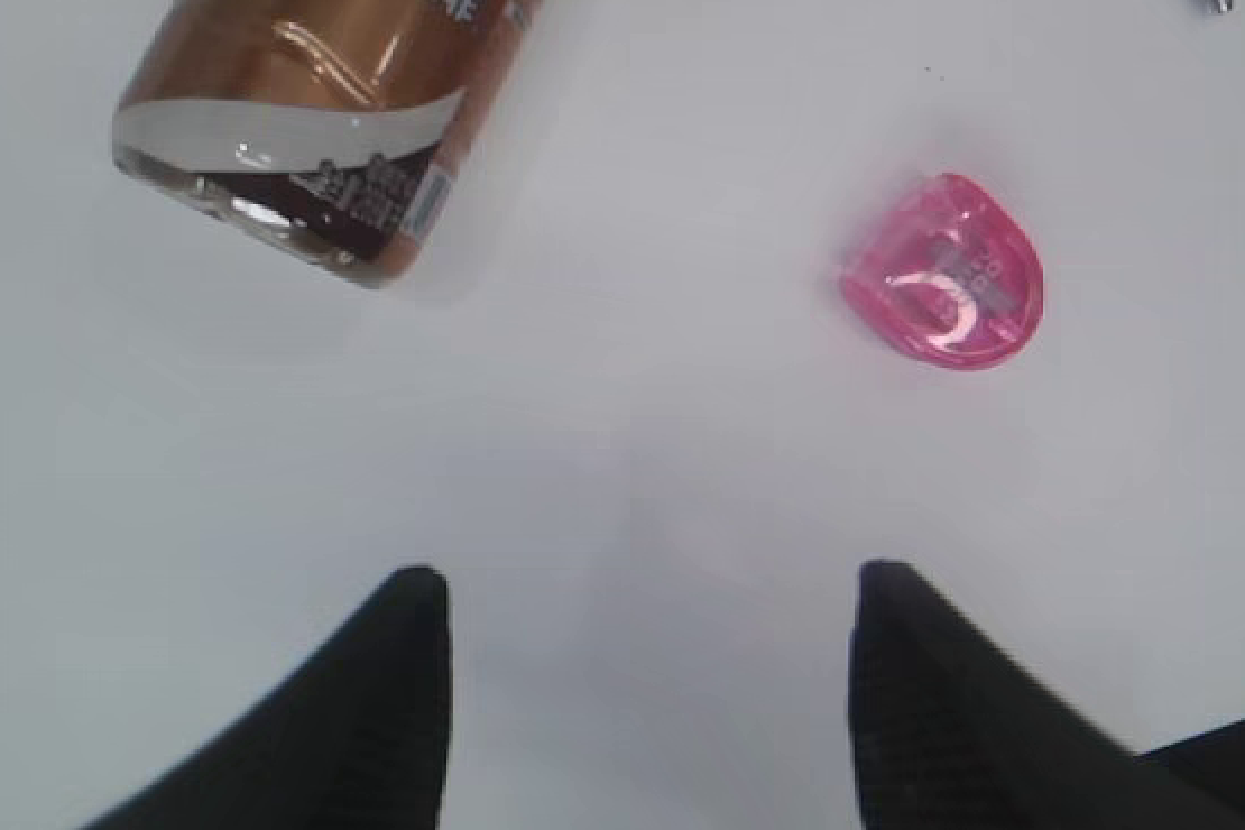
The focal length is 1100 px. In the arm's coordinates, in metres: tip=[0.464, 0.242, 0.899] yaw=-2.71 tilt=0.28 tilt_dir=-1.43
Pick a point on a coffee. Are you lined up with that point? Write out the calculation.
Coffee: pixel (351, 43)
Going straight down, the gripper lands at: (597, 435)
Offset right in the picture ≈ -0.043 m
Offset up in the picture ≈ 0.076 m
Picture right, in the arm's axes = (cos(yaw), sin(yaw)) = (cos(-2.71), sin(-2.71)) = (-0.908, -0.418)
Picture up, in the arm's axes = (-sin(yaw), cos(yaw)) = (0.418, -0.908)
Move = offset right · picture right + offset up · picture up = -0.043 · (-0.908, -0.418) + 0.076 · (0.418, -0.908) = (0.071, -0.051) m
New position = tip + move = (0.464, 0.242) + (0.071, -0.051) = (0.535, 0.191) m
Length of the move = √(0.071² + (-0.051)²) = 0.087 m
Lined up (within 0.02 m)? 0.087 ≥ 0.02, so no
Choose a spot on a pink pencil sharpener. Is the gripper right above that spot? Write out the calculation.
Pink pencil sharpener: pixel (945, 272)
Going straight down, the gripper lands at: (597, 435)
Offset right in the picture ≈ 0.076 m
Offset up in the picture ≈ 0.039 m
Picture right, in the arm's axes = (cos(yaw), sin(yaw)) = (cos(-2.71), sin(-2.71)) = (-0.908, -0.418)
Picture up, in the arm's axes = (-sin(yaw), cos(yaw)) = (0.418, -0.908)
Move = offset right · picture right + offset up · picture up = 0.076 · (-0.908, -0.418) + 0.039 · (0.418, -0.908) = (-0.053, -0.067) m
New position = tip + move = (0.464, 0.242) + (-0.053, -0.067) = (0.411, 0.175) m
Length of the move = √((-0.053)² + (-0.067)²) = 0.085 m
Lined up (within 0.02 m)? 0.085 ≥ 0.02, so no
